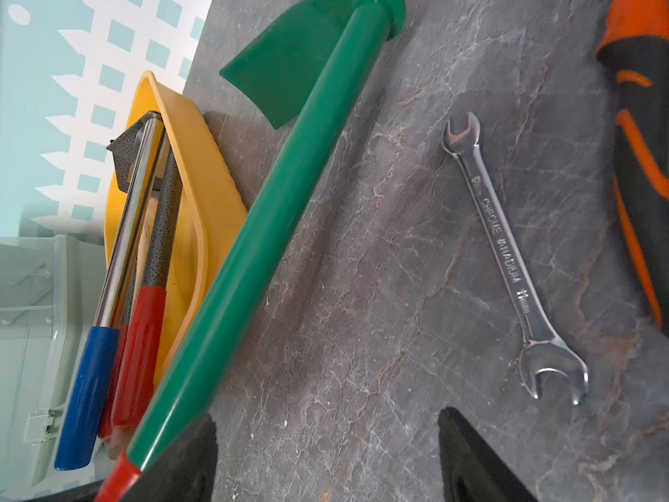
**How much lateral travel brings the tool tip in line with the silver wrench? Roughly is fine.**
9 cm to the right.

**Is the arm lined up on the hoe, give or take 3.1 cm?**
No.

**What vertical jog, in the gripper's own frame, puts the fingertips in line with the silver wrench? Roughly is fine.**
2 cm up.

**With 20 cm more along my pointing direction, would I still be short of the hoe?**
No.

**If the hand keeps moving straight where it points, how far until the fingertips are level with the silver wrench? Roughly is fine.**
Around 7 cm.

